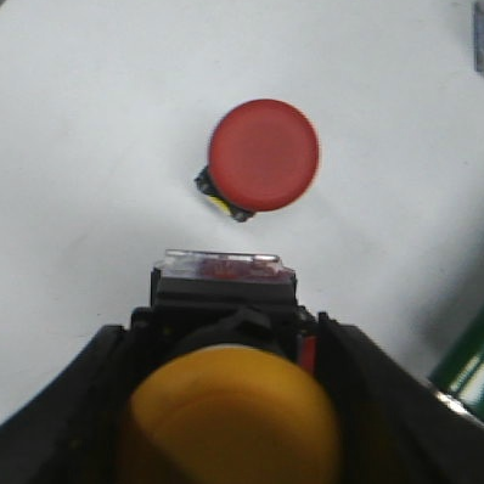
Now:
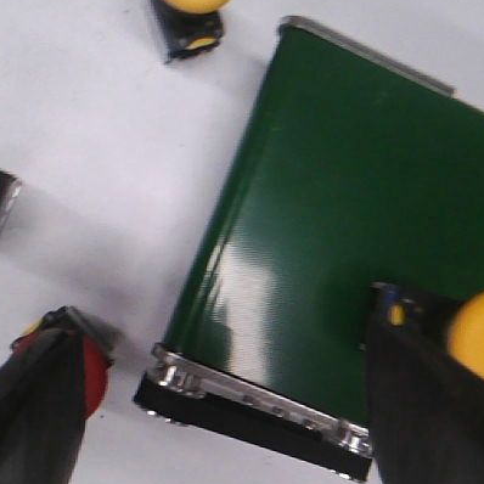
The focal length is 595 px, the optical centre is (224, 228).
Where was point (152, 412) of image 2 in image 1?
hidden
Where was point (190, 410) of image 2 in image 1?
hidden
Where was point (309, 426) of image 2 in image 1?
out of view
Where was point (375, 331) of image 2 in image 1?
on the gripper
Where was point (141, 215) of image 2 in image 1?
[399, 228]
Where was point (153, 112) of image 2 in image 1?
[446, 119]
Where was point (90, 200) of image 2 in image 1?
[351, 196]
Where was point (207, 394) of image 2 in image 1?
hidden
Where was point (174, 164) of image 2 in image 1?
[451, 183]
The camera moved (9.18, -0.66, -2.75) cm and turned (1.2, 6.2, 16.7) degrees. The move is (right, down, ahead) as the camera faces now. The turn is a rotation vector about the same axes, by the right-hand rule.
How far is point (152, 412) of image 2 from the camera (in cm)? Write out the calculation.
Same point in image 1: hidden, so can't triangulate
Estimated depth: about 24.0 cm
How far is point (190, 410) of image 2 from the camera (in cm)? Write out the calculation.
Same point in image 1: hidden, so can't triangulate
Estimated depth: about 24.2 cm
